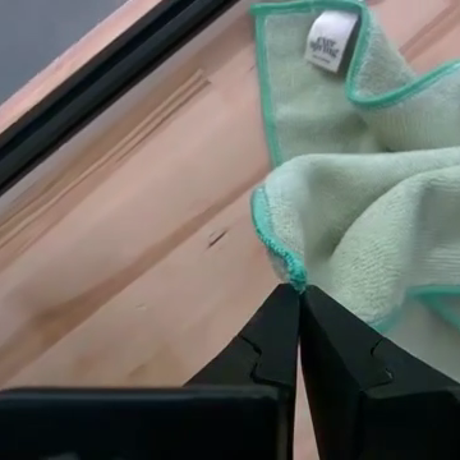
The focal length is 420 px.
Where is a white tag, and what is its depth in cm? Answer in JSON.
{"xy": [332, 27], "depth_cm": 23.5}
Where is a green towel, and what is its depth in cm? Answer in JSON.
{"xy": [435, 141], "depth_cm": 21.9}
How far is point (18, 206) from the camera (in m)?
0.26
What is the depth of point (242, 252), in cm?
25.4
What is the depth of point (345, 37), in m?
0.23
